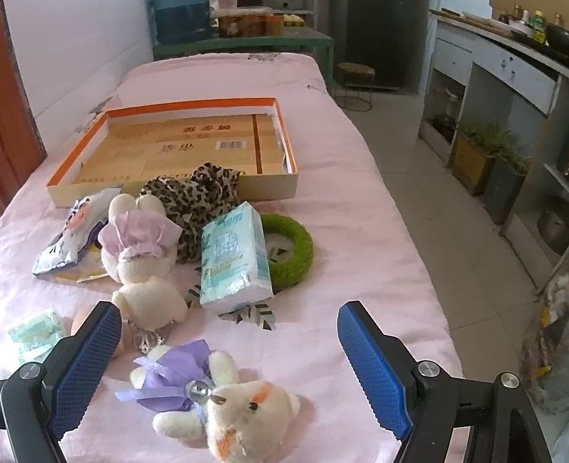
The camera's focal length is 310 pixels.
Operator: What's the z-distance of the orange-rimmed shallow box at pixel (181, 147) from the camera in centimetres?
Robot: About 40.8 cm.
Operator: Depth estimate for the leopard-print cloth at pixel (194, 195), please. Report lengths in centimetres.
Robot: About 25.9 cm.
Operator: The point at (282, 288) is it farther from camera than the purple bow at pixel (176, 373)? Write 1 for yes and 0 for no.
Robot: 1
